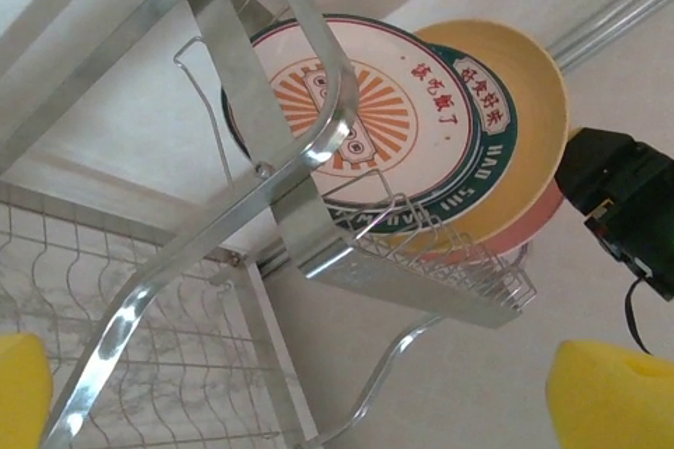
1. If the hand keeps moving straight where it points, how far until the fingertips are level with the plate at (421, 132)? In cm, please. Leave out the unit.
29.4
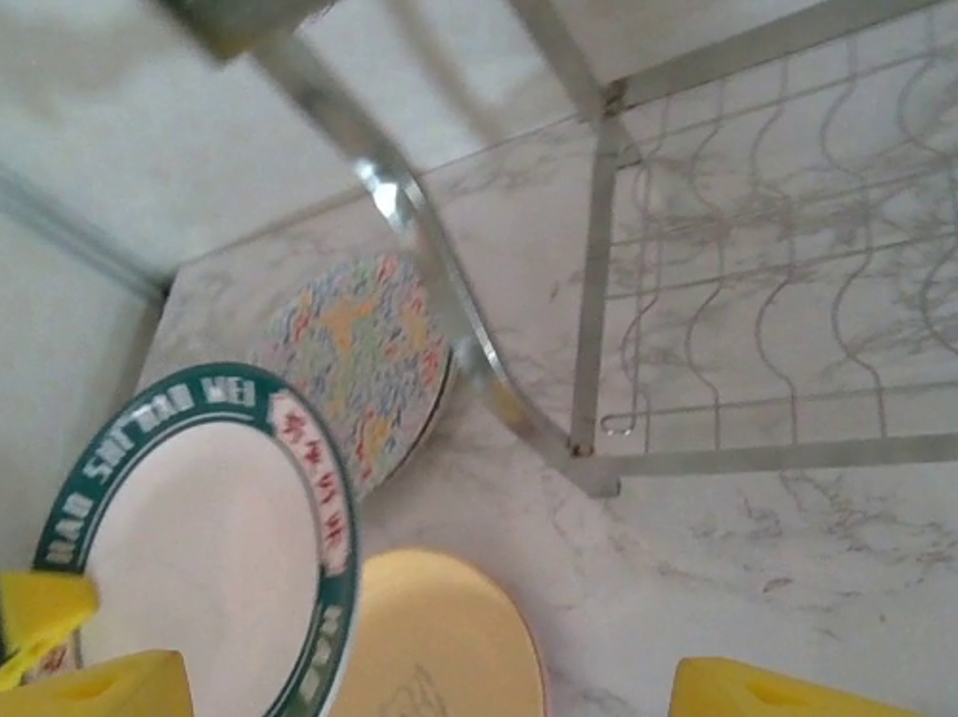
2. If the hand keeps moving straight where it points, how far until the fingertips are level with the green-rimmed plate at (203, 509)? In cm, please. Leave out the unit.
19.3
